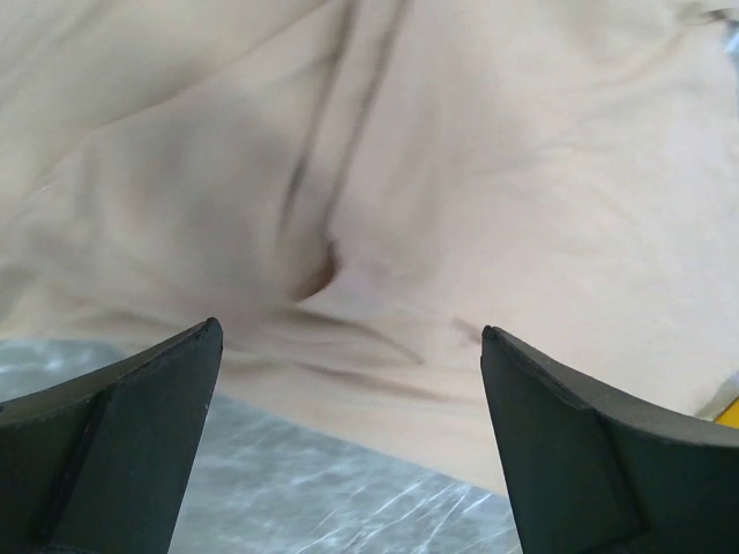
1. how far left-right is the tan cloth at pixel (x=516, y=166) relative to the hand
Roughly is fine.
Measured sideways from the fingers, the position of the tan cloth at pixel (x=516, y=166) is 3 in right.
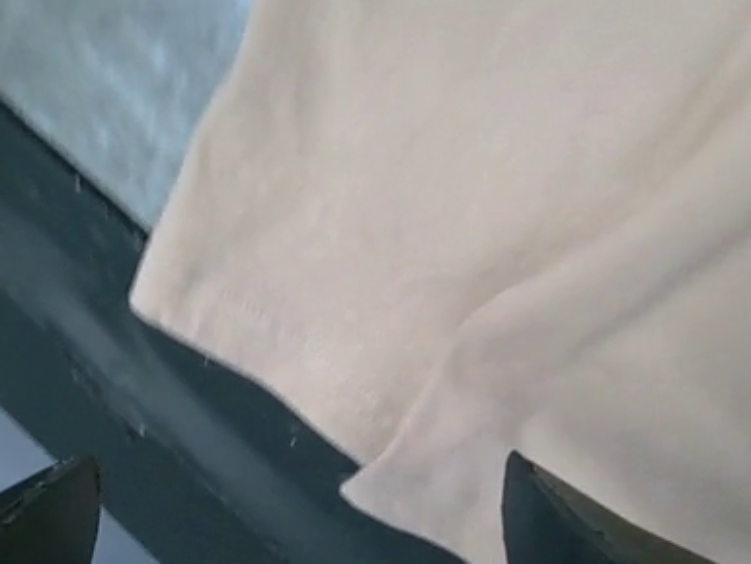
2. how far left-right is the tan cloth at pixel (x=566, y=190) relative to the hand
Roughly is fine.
Measured sideways from the fingers, the position of the tan cloth at pixel (x=566, y=190) is 3 in right.
